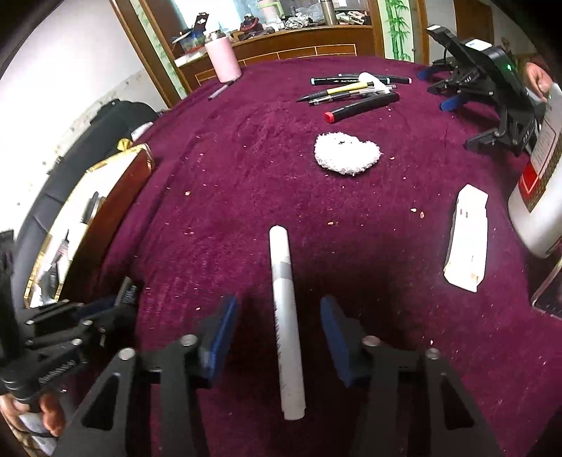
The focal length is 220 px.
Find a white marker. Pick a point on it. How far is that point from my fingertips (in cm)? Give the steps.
Where the fingertips would meet: at (279, 301), depth ≈ 12.9 cm
White marker: at (286, 316), depth ≈ 11.8 cm
Forward = object depth − fingertip depth = 11.8 − 12.9 = -1.1 cm
Right of the fingertips ≈ 0.4 cm
Down from the fingertips ≈ 0.6 cm
Total distance = √(forward² + right² + down²) = √((-1.1)² + 0.4² + 0.6²) = 1.3 cm
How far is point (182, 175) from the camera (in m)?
0.248
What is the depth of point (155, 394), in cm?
11.6
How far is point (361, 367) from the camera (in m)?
0.064
